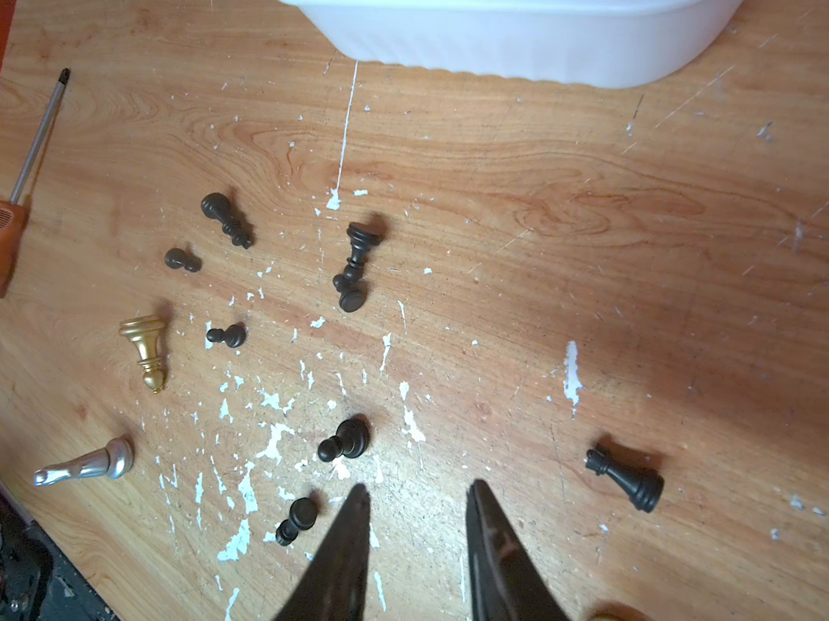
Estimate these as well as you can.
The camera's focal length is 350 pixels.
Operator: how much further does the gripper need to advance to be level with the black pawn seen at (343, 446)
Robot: 0.080 meters or so.
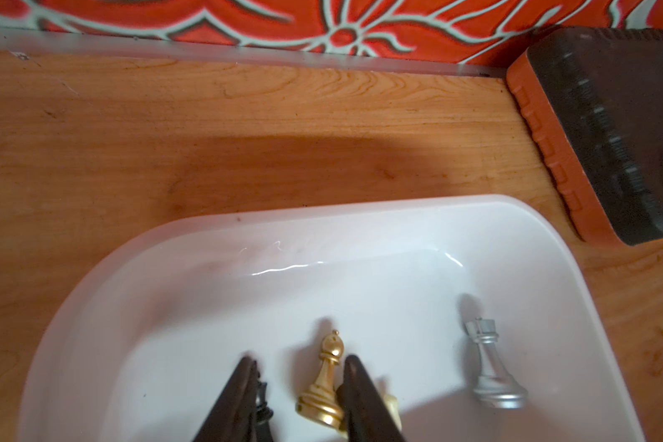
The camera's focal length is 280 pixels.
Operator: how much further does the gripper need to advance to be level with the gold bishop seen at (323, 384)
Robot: 0.028 meters or so.
